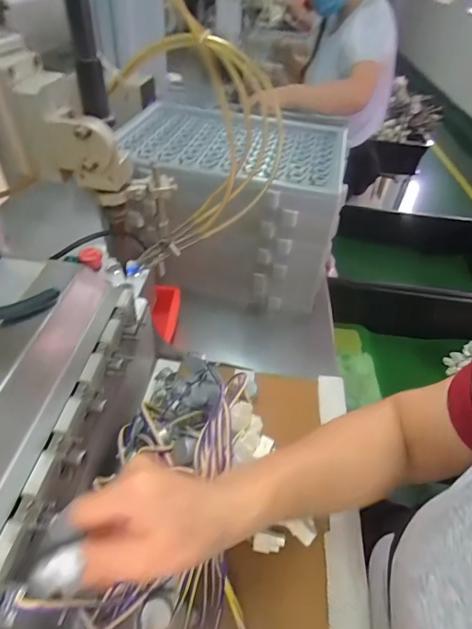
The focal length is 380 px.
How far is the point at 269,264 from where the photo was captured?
2.133 feet

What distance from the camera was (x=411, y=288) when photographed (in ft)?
3.527

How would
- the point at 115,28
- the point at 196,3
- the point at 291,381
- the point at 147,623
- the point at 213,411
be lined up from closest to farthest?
1. the point at 147,623
2. the point at 213,411
3. the point at 291,381
4. the point at 115,28
5. the point at 196,3

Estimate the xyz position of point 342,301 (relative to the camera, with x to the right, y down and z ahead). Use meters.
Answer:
(0.302, -0.038, 1.083)

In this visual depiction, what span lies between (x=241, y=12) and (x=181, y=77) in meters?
0.414

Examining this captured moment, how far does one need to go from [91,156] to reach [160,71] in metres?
0.977

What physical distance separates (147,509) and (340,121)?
3.900 ft

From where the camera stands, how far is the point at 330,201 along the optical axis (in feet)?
1.835

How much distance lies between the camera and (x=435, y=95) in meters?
2.197

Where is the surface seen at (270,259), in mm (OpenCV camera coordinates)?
(59, -93, 642)

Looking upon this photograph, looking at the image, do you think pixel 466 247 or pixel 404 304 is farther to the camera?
pixel 466 247

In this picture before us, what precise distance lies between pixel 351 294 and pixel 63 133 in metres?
0.934

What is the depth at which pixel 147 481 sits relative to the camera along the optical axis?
23.6cm

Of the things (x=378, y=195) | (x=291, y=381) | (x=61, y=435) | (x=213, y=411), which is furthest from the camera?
(x=378, y=195)

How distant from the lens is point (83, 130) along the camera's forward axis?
0.228m

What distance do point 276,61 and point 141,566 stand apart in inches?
60.43

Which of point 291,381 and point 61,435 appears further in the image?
point 291,381

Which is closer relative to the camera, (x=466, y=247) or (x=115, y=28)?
(x=115, y=28)

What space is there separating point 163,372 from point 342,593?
308 millimetres

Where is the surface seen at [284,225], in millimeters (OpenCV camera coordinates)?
(75, -138, 587)

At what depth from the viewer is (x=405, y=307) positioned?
1109 mm

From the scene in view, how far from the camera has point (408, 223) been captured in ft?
4.431

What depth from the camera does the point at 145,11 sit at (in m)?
0.957
